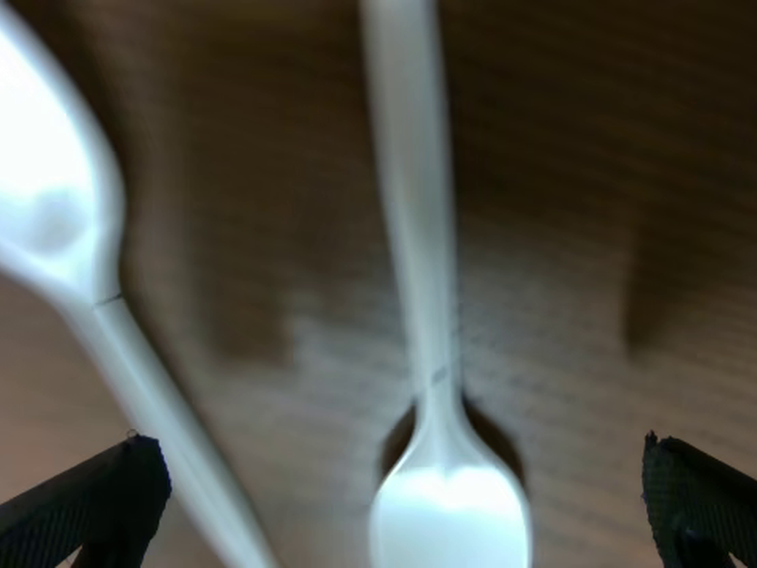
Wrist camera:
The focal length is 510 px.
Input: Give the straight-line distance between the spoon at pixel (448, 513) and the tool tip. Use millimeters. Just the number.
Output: 36
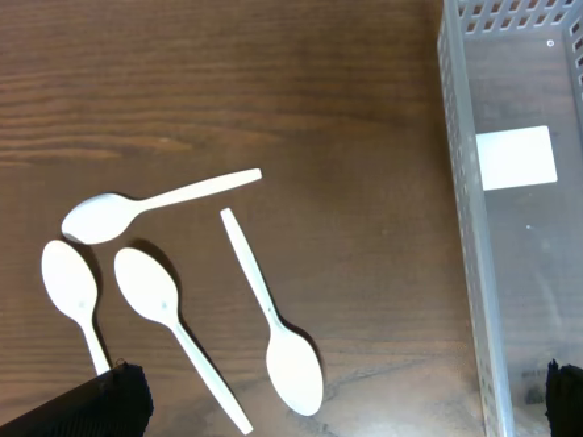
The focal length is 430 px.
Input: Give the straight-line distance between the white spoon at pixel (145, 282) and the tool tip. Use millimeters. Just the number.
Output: 277
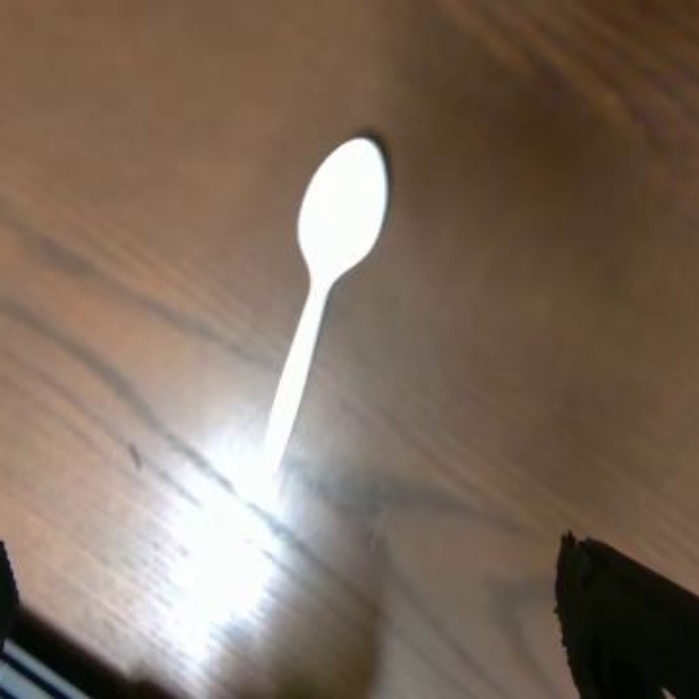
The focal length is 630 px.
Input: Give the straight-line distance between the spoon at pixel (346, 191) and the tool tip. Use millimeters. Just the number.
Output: 236
